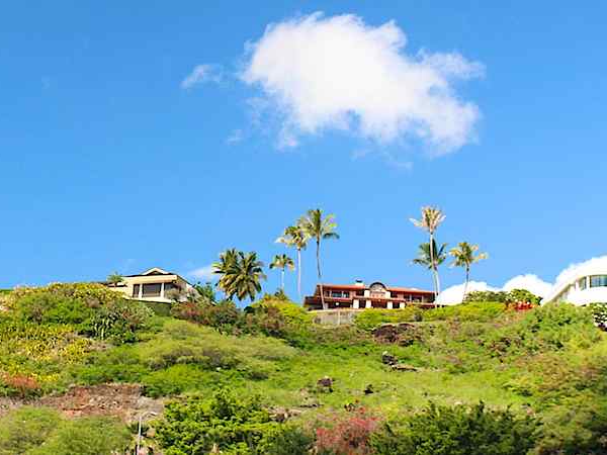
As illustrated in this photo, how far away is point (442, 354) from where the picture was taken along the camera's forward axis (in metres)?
66.7

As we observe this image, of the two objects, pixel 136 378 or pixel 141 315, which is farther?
pixel 141 315

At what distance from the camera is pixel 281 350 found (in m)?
64.4

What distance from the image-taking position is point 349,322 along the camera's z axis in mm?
78936

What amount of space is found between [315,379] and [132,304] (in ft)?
57.4

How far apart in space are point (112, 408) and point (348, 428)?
14.5 m

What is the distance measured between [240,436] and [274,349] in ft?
66.1

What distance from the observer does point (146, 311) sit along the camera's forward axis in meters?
70.1

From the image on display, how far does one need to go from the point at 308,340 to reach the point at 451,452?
34.0 m

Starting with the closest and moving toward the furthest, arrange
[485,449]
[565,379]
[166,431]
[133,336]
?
[485,449] < [166,431] < [565,379] < [133,336]

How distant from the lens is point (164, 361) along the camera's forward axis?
59.7 metres

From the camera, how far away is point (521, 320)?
2614 inches

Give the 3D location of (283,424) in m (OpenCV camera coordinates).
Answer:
(-0.84, 8.36, 46.23)

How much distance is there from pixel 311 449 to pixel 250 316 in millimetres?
30571

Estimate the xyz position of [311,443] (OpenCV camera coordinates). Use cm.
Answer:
(29, 820, 4129)

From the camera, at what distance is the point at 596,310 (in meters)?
67.4

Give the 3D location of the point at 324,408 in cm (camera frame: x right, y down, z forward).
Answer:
(100, 877, 5249)

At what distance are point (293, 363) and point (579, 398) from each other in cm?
1913

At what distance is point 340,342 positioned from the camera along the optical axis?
71.1 m

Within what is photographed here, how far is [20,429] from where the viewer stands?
45.3 meters

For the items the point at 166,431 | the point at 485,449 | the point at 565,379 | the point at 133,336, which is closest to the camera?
the point at 485,449

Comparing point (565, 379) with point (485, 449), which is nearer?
point (485, 449)
